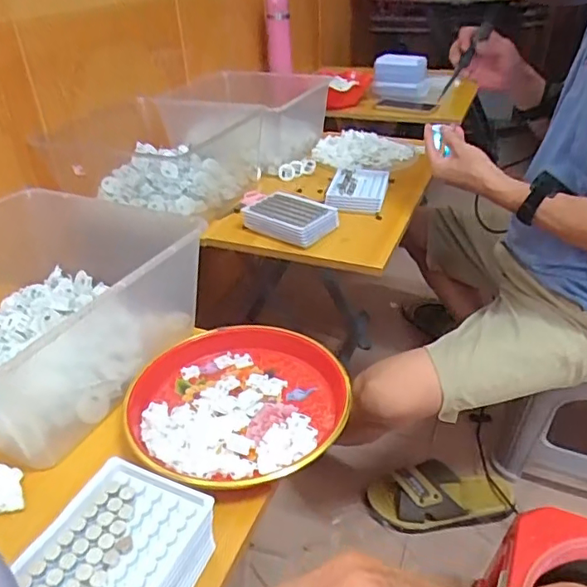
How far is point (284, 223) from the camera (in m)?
0.852
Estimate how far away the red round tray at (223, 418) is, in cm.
55.4
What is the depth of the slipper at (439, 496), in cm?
99.7
